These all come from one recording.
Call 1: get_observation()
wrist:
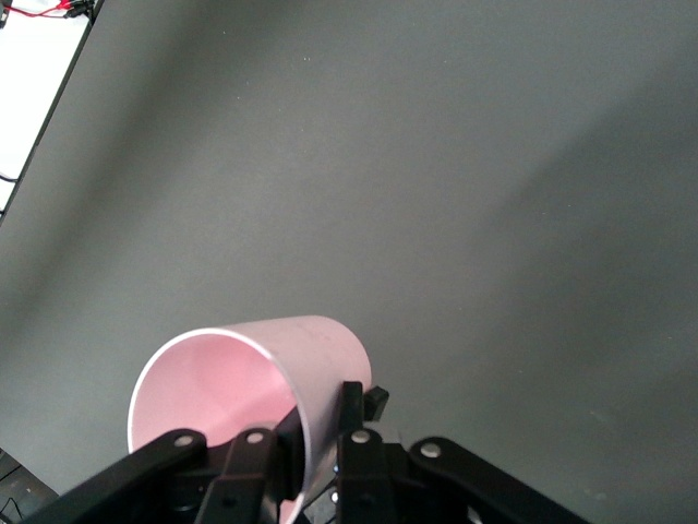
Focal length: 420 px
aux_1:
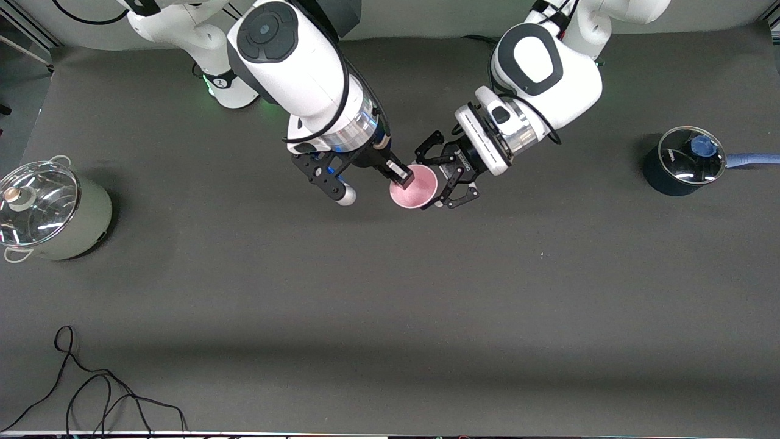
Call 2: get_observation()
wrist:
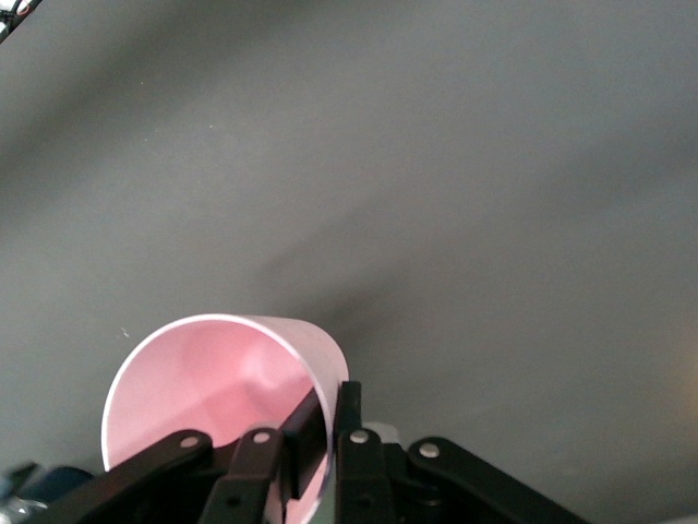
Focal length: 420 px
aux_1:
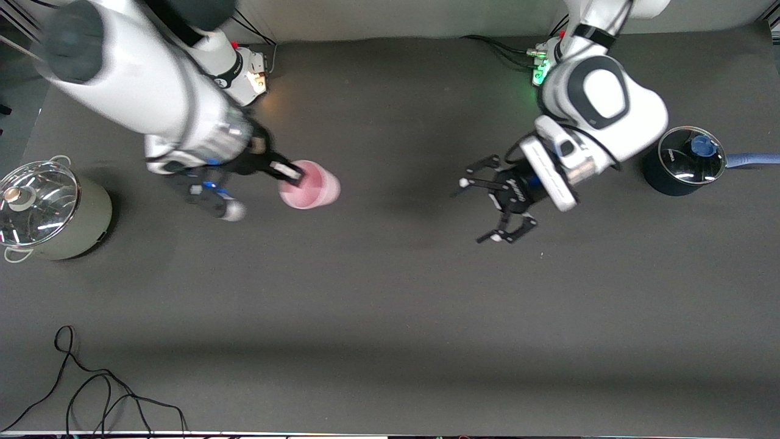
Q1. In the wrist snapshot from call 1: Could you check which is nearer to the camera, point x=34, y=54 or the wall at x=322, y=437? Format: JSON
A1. {"result": "wall at x=322, y=437"}

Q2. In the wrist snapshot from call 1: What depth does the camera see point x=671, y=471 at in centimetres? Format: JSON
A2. {"result_cm": 57.5}

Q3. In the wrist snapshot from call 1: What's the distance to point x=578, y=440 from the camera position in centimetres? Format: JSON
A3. {"result_cm": 59.1}

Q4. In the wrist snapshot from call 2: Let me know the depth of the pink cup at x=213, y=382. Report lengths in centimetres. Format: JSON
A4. {"result_cm": 22.6}

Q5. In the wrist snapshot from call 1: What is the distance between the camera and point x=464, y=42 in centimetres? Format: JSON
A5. {"result_cm": 44.7}

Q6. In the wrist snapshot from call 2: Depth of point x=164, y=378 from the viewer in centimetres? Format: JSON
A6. {"result_cm": 19.7}

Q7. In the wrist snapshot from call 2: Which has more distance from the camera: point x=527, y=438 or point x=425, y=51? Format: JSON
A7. {"result": "point x=527, y=438"}

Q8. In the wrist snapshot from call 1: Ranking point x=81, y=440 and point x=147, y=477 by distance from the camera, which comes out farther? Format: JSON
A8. {"result": "point x=81, y=440"}

